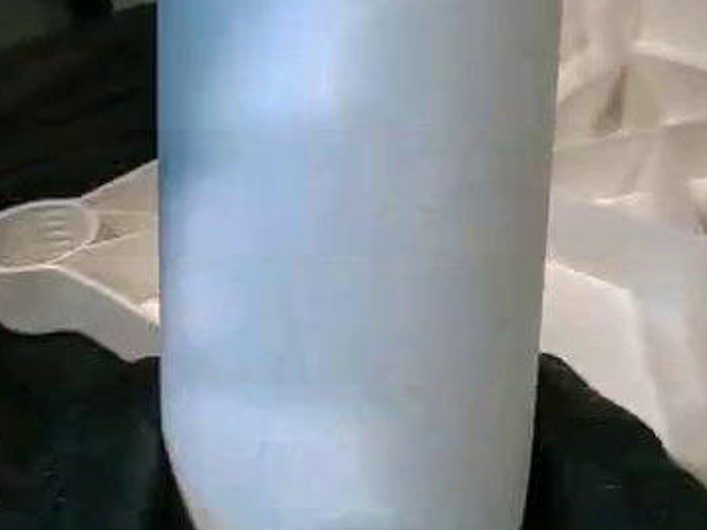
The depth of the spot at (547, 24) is 0.08 meters.
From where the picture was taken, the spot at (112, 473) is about 0.07 meters away.
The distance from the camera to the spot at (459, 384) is 0.08 meters.
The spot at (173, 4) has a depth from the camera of 0.08 meters.
